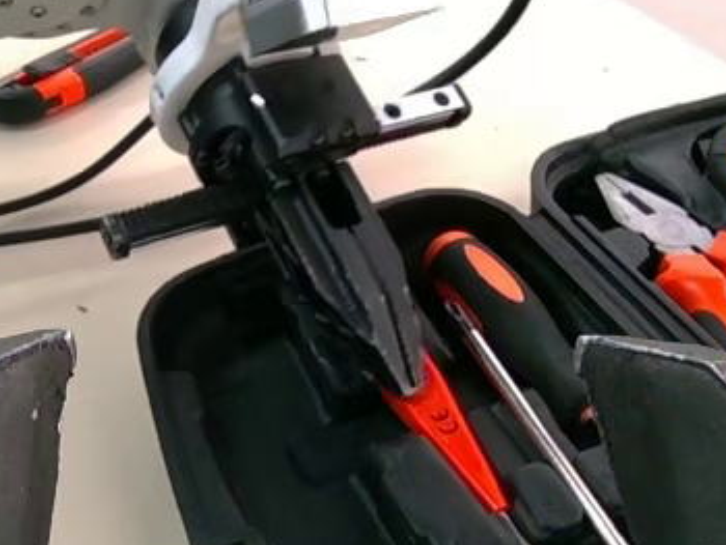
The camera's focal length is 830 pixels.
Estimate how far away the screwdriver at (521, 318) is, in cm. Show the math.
Physical size ≈ 2.1 cm
Edges: (492, 346), (541, 301)
Size in pixels = sqrt((541 - 492)^2 + (346 - 301)^2) = 67 px
Distance from the camera = focal length * physical size / size in pixels = 830 * 2.1 / 67 = 26.0 cm
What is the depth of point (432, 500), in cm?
21.3
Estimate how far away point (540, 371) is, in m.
0.24
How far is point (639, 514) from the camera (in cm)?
9.0
